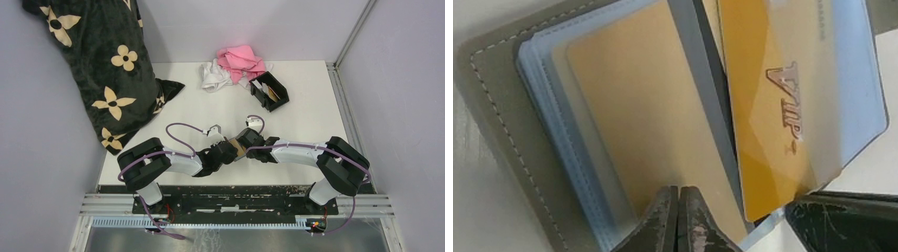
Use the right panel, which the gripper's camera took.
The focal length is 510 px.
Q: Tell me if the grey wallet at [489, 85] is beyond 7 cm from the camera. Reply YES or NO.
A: YES.
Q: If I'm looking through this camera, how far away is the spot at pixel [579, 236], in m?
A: 0.139 m.
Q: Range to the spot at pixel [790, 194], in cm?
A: 18.3 cm.
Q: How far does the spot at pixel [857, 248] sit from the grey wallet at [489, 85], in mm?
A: 120 mm.
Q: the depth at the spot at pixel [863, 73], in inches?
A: 8.0 in.
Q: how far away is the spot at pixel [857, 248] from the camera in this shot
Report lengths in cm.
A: 16.2 cm.
